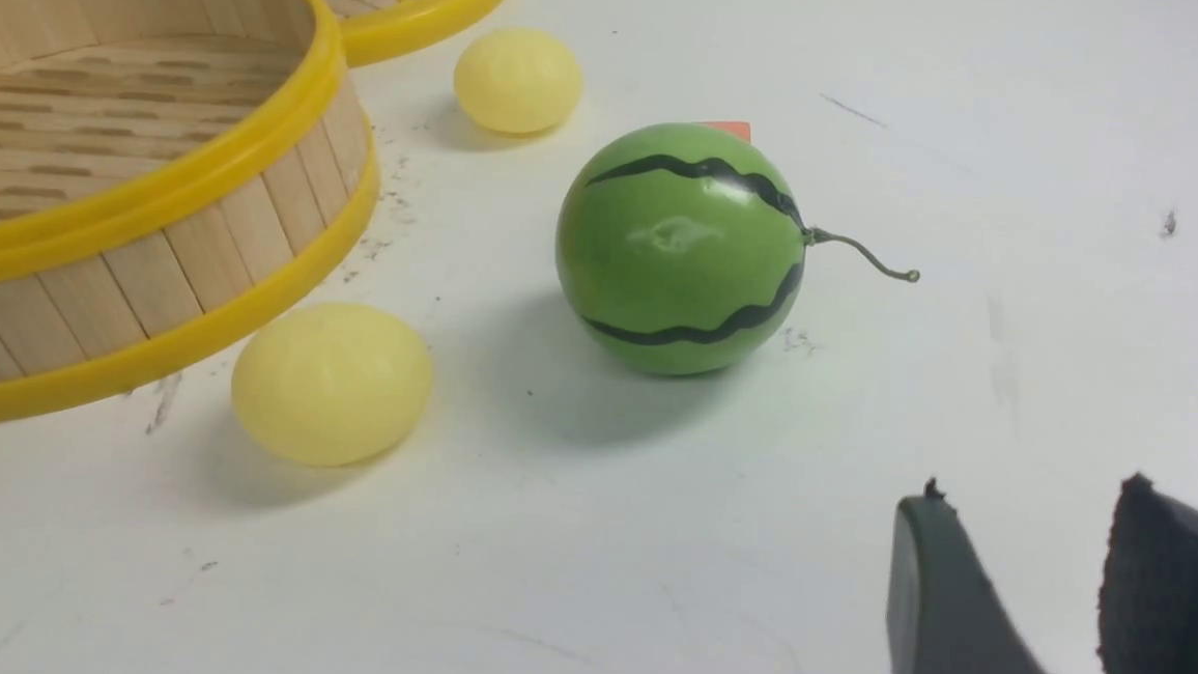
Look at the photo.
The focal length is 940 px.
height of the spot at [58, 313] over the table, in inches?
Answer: 1.4
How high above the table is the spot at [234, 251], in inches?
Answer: 1.3
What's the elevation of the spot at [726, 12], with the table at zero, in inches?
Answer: 0.0
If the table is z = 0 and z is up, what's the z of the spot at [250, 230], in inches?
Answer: 1.4
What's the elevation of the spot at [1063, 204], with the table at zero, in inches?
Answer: 0.0
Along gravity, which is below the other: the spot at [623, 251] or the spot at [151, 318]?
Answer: spot at [151, 318]
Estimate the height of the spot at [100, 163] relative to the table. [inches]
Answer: 1.1
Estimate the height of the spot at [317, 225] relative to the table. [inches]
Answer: 0.8
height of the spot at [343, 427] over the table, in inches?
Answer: 0.9
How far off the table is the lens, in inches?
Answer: 8.4
